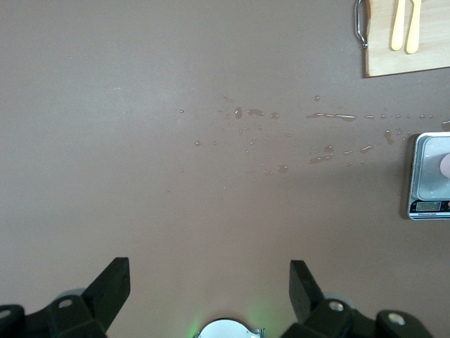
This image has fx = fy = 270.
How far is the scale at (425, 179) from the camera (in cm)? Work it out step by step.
True size ≈ 20.3 cm
Edge pixels: (428, 132), (428, 219)
Apparent size = 219 − 132 = 87 px
Distance from the camera = focal length × true size / apparent size = 270 × 20.3 / 87 = 63.0 cm
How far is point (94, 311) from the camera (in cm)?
11.4
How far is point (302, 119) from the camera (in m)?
0.61
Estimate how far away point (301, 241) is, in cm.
67.5
